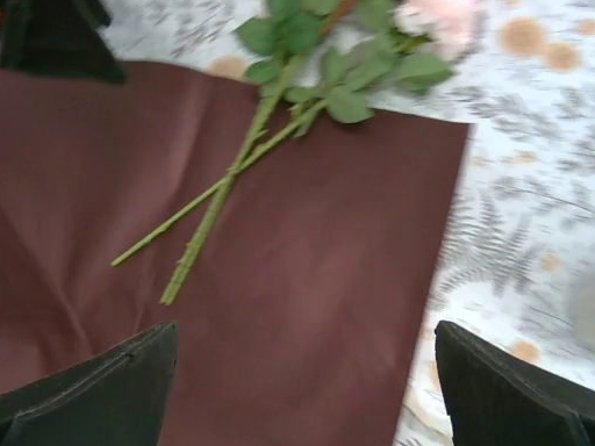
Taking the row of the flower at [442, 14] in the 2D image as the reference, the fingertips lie below it.
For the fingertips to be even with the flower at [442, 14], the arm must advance 33.3 centimetres.
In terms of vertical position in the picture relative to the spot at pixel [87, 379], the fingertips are further up.
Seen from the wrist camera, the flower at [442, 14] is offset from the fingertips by 11.2 centimetres right.
